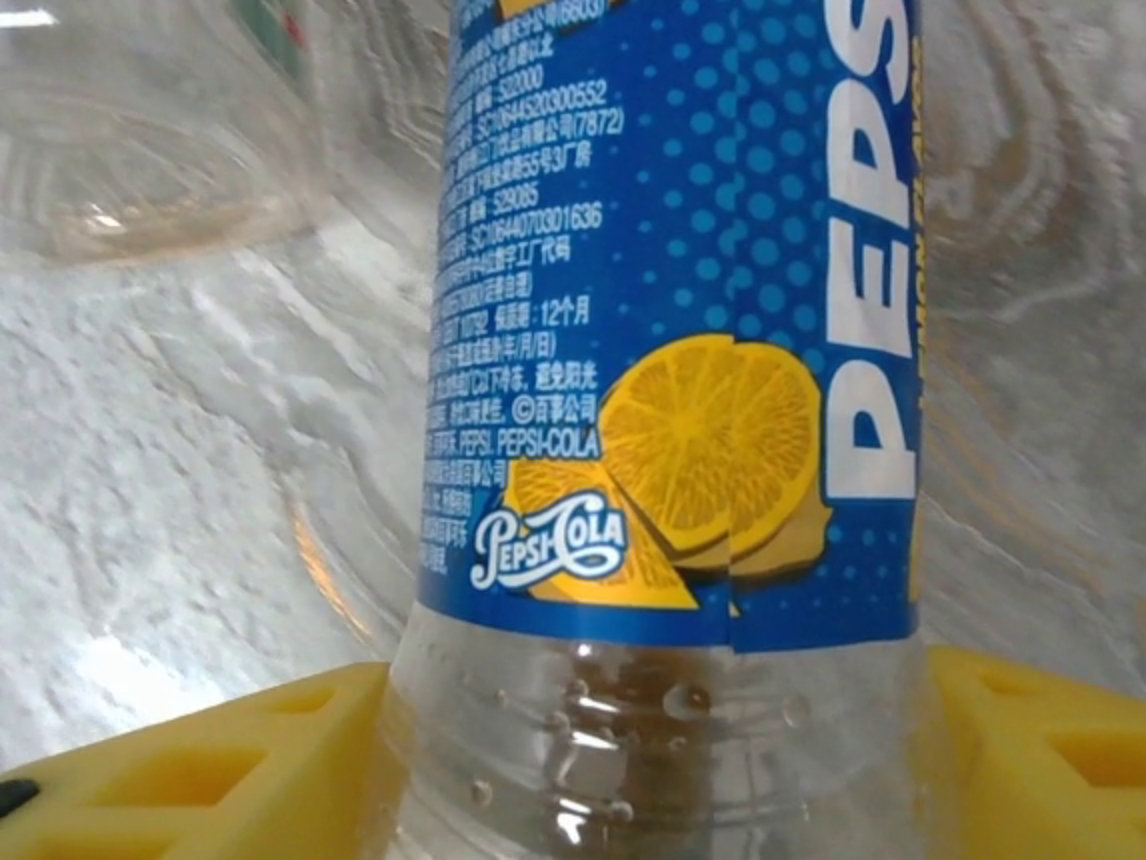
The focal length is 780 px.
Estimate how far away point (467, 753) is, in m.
0.071
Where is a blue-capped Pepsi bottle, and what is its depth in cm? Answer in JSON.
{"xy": [655, 667], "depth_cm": 6.5}
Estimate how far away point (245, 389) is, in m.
0.123
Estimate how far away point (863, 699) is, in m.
0.069
